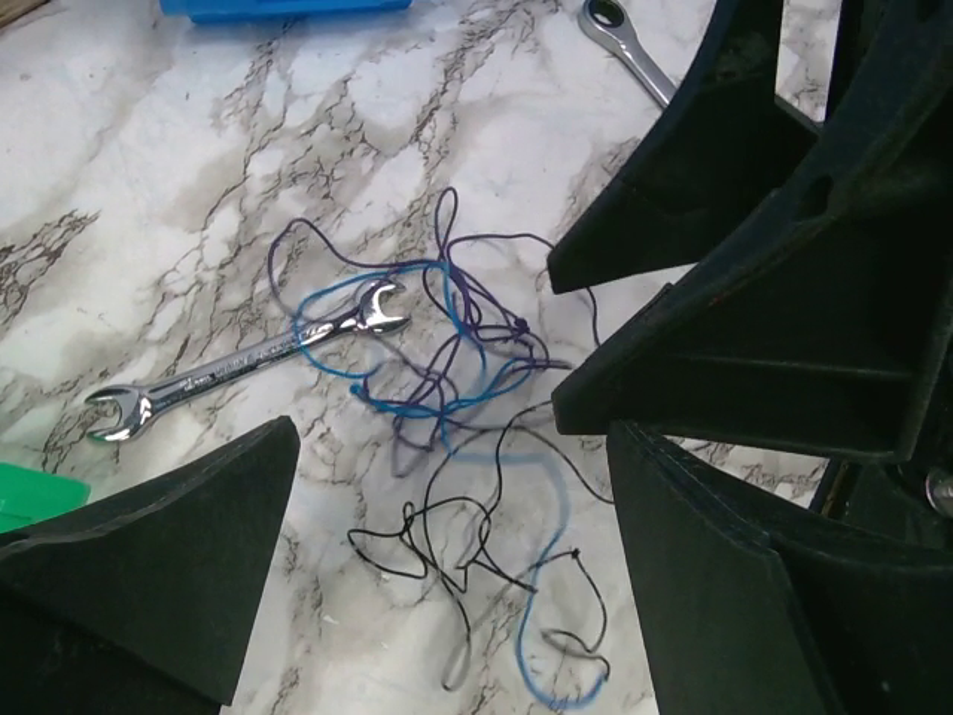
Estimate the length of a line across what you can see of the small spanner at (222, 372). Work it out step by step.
Physical span ≈ 12.2 cm
Edge pixels: (119, 412), (382, 311)
Span in the image = √((382 - 119)² + (412 - 311)²) = 282 px
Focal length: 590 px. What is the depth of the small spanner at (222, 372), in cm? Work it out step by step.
Depth = focal length · physical span / span in the image = 590 · 12.2 / 282 = 25.5 cm
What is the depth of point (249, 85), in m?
0.31
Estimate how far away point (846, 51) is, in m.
0.16
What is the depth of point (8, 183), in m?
0.26
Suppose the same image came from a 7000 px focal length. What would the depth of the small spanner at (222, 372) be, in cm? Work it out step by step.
Depth = focal length · physical span / span in the image = 7000 · 12.2 / 282 = 302.8 cm
